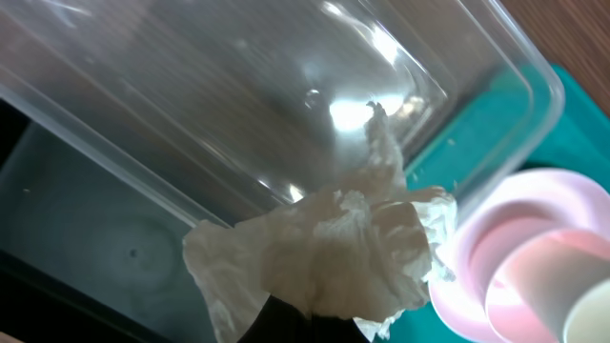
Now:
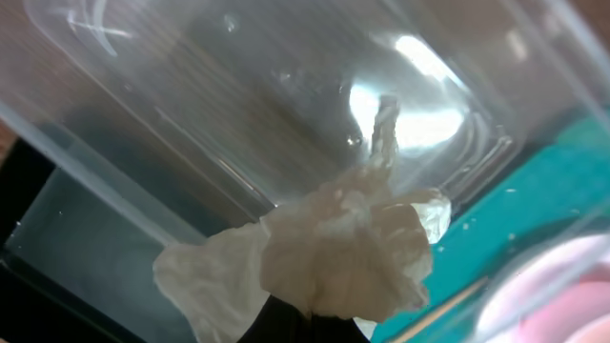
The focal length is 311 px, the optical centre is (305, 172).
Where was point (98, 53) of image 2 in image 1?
[58, 26]
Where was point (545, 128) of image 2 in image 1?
[475, 82]
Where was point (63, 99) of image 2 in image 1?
[24, 73]
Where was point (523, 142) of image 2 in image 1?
[457, 96]
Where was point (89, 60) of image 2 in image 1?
[48, 33]
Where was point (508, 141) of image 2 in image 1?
[444, 97]
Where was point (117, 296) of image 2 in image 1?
[94, 269]
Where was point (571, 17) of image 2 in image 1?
out of view
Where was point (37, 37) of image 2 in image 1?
out of view
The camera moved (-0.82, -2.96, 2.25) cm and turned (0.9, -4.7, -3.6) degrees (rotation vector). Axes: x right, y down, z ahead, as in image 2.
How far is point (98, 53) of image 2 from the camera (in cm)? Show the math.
In image 1: (58, 26)
Lens distortion: small
With the camera's turn undone = (58, 26) rotated by (-0.9, 4.7, 3.6) degrees = (107, 27)
Shift in y = 27 - 53 = -26 px
Pixels from centre = 27 - 172 = -145 px
Depth = (focal length * move down - pixels from centre * move ahead) / shift = (311 * (-2.96) - (-145) * 2.25) / (-26) = (-920.56 - (-326.25)) / (-26) = -594.31 / (-26) = 22.9 cm
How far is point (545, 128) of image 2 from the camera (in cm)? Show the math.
In image 1: (475, 82)
Lens distortion: small
With the camera's turn undone = (475, 82) rotated by (-0.9, 4.7, 3.6) degrees = (514, 95)
Shift in y = 95 - 128 = -33 px
Pixels from centre = 95 - 172 = -77 px
Depth = (focal length * move down - pixels from centre * move ahead) / shift = (311 * (-2.96) - (-77) * 2.25) / (-33) = (-920.56 - (-173.25)) / (-33) = -747.31 / (-33) = 22.6 cm
